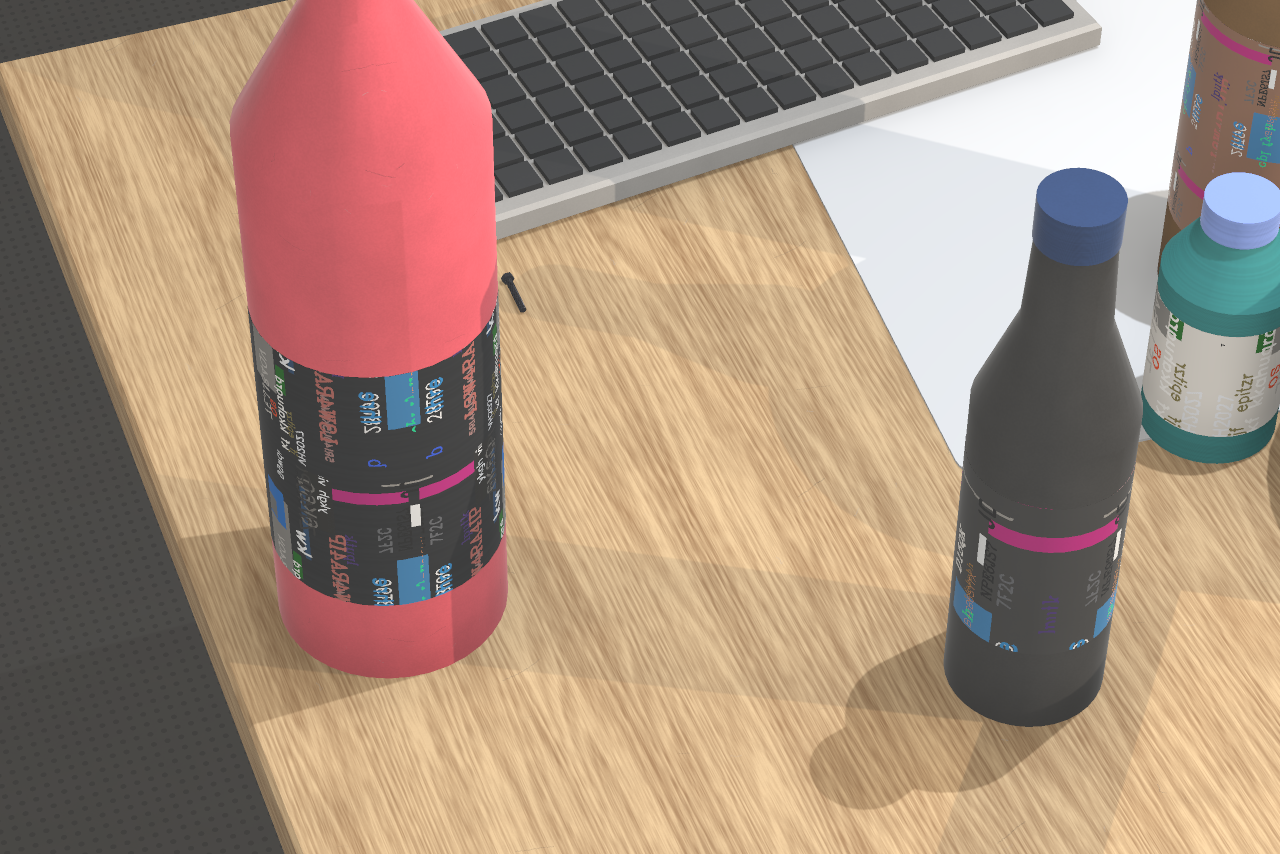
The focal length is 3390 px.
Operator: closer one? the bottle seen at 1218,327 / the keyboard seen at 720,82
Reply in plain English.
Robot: Of the two, the bottle seen at 1218,327 and the keyboard seen at 720,82, the one nearest the camera is the bottle.
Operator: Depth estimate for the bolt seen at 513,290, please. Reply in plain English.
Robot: The distance between the camera and the bolt seen at 513,290 comes out to 4.6 ft.
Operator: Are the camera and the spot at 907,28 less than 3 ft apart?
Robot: no
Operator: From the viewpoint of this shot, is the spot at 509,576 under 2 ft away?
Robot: no
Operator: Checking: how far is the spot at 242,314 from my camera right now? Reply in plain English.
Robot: The camera is separated from the spot at 242,314 by 4.6 ft.
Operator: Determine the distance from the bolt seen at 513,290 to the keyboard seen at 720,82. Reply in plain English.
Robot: Between the bolt seen at 513,290 and the keyboard seen at 720,82, the distance is 0.5 ft.
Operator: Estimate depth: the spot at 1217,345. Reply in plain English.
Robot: The range from the camera to the spot at 1217,345 is 4.3 ft.
